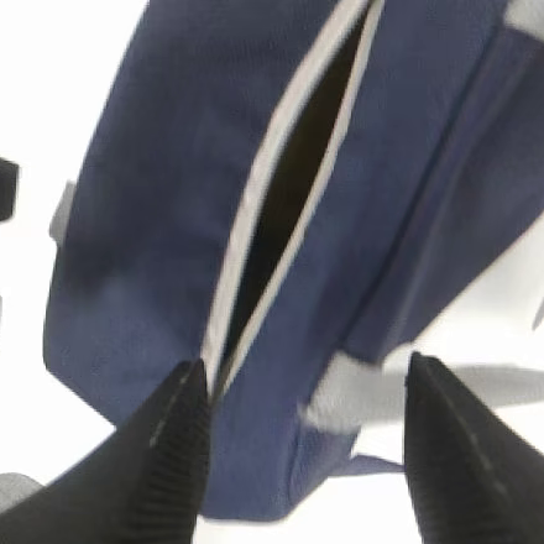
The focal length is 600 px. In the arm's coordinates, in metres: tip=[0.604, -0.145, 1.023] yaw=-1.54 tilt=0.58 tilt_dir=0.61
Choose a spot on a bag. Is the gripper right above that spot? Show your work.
Bag: pixel (160, 186)
Spot straight below the gripper: (347, 381)
Error right in the picture: about -0.052 m
Error up in the picture: about 0.053 m
Picture right, in the arm's axes = (cos(yaw), sin(yaw)) = (cos(-1.54), sin(-1.54)) = (0.031, -1.000)
Picture up, in the arm's axes = (-sin(yaw), cos(yaw)) = (1.000, 0.031)
Move = error right * picture right + error up * picture up = -0.052 * (0.031, -1.000) + 0.053 * (1.000, 0.031) = (0.051, 0.054) m
Goal = tip + move = (0.604, -0.145) + (0.051, 0.054) = (0.655, -0.091) m
Distance to move = sqrt(0.051^2 + 0.054^2) = 0.074 m
Lined up (within 0.02 m)? 0.074 >= 0.02, so no
